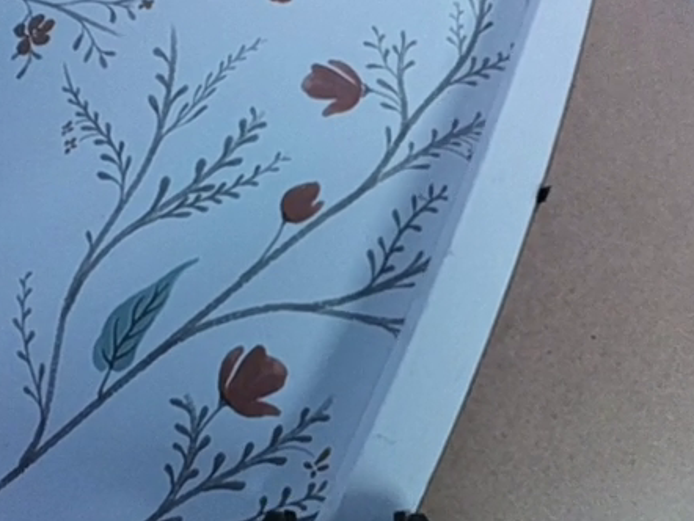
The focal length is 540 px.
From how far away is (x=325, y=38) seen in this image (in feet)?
0.438

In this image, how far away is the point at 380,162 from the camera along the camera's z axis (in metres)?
0.127

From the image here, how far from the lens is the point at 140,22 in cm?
12.8

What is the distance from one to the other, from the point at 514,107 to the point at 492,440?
0.080m

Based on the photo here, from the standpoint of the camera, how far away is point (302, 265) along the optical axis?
119 millimetres

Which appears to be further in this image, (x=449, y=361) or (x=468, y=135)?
(x=468, y=135)

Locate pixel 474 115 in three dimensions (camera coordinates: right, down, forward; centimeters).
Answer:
(3.3, -3.8, 13.3)

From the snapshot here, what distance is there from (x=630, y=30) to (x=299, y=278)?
128mm

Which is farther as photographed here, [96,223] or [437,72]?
[437,72]

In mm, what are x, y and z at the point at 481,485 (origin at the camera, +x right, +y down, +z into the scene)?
(29, 49, 108)

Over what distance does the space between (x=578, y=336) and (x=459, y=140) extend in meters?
0.057

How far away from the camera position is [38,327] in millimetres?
107

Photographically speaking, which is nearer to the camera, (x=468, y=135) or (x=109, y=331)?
(x=109, y=331)

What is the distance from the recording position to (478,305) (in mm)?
114

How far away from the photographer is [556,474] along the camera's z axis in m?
0.110

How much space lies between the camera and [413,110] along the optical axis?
131 mm

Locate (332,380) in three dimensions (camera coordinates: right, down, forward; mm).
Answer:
(-3, 26, 114)

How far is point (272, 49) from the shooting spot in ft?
0.429

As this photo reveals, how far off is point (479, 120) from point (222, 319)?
3.20 inches

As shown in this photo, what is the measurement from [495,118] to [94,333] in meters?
0.108

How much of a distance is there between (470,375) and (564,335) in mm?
27
